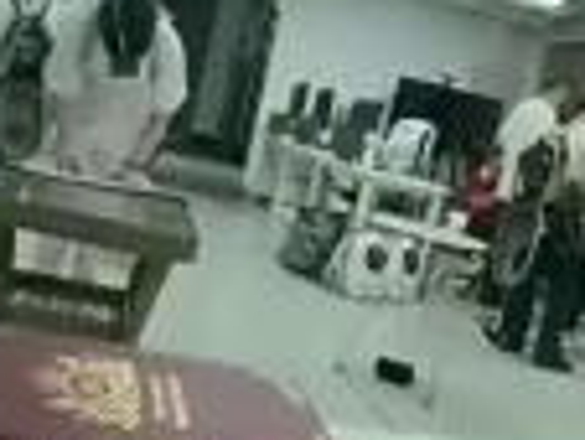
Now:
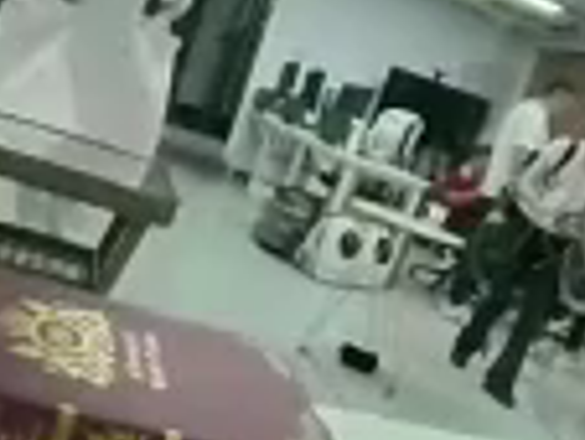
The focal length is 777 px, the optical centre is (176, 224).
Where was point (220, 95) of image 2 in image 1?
[234, 123]
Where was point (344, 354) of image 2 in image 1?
[380, 369]
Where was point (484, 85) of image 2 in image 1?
[493, 86]
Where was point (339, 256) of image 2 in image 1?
[366, 271]
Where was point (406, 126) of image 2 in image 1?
[421, 135]
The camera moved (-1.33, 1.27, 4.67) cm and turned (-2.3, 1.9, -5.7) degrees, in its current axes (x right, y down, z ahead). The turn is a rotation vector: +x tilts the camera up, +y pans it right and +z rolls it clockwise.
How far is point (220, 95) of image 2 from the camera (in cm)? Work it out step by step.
Same point in image 1: (234, 123)
Lens distortion: small
Corrected for the turn = (234, 123) rotated by (2.3, -1.9, 5.7) degrees = (220, 96)
Disparity in y = 96 - 95 = 1 px, too small to triangulate
Estimated depth ≈ 496.9 cm
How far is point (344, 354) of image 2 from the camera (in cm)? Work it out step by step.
Same point in image 1: (380, 369)
Lens distortion: small
Corrected for the turn = (380, 369) rotated by (2.3, -1.9, 5.7) degrees = (338, 354)
Disparity in x = 338 - 344 = -6 px, too small to triangulate
Estimated depth ≈ 327.5 cm
